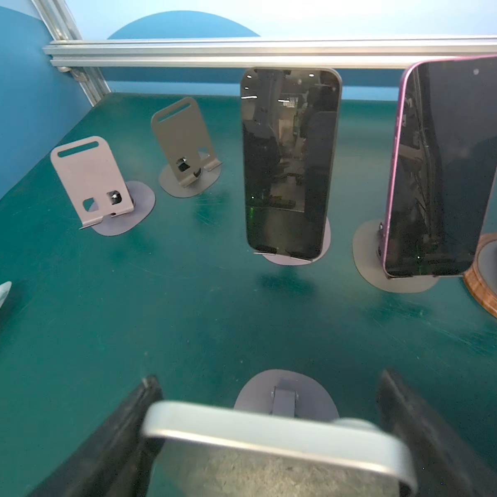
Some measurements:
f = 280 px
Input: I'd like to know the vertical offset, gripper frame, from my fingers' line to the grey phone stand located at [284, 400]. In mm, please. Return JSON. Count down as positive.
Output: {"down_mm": 108}
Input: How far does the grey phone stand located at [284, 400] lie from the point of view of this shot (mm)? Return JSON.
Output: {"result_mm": 202}
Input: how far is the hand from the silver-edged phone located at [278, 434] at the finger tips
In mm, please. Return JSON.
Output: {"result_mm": 28}
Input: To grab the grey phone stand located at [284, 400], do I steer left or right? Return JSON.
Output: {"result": "right"}
